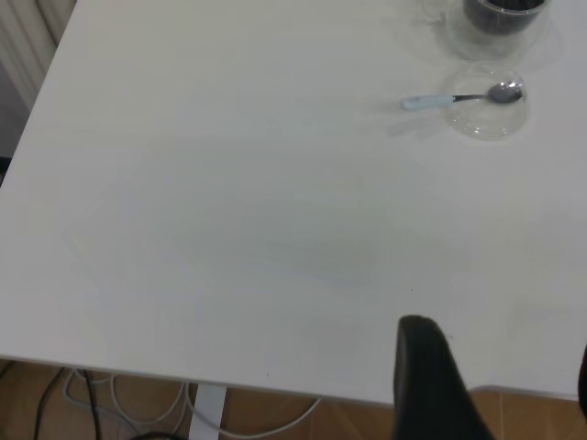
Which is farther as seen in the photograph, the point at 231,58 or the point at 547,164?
the point at 231,58

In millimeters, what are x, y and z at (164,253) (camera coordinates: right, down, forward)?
(-120, 24, 500)

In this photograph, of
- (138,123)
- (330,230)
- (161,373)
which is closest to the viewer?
(161,373)

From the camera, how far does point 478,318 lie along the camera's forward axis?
479 mm

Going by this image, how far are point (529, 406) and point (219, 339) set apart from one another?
3.663 feet

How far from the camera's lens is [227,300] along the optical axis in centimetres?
48.3

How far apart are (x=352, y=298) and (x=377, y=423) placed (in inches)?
37.05

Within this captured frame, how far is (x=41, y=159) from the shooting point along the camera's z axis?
1.766 ft

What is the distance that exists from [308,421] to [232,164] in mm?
946

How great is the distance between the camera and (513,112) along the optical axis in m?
0.569

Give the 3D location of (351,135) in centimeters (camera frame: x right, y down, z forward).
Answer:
(5.1, -9.1, 55.6)

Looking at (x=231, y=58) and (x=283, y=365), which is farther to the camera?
(x=231, y=58)

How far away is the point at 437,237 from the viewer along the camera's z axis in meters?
0.510

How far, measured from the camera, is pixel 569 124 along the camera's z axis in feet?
1.849

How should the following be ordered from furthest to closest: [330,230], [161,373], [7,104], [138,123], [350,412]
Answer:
[350,412] > [7,104] > [138,123] > [330,230] > [161,373]

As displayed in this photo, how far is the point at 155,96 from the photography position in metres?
0.571

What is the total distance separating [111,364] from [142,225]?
125mm

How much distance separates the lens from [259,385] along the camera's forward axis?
0.453m

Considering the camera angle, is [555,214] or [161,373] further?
[555,214]

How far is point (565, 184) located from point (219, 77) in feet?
1.166

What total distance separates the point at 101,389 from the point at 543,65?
1205 millimetres

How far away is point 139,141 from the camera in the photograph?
0.549m

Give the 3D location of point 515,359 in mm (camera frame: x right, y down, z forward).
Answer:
(176, 109, 464)
